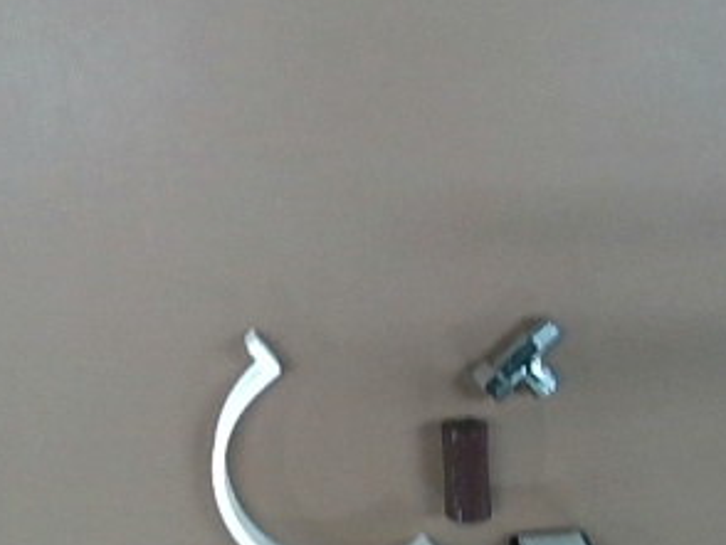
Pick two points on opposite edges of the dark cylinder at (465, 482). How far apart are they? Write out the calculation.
Physical size: about 6.6 cm
Edges: (463, 417), (467, 521)
Apparent size = sqrt((467 - 463)^2 + (521 - 417)^2) = 104 px
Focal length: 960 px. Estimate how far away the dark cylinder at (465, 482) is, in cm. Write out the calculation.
Depth = focal length * physical size / apparent size = 960 * 6.6 / 104 = 60.9 cm
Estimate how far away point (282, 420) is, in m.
0.611
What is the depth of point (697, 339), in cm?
61.1
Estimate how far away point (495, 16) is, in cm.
58.3
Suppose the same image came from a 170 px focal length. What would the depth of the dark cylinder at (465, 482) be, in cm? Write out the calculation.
Depth = focal length * physical size / apparent size = 170 * 6.6 / 104 = 10.8 cm
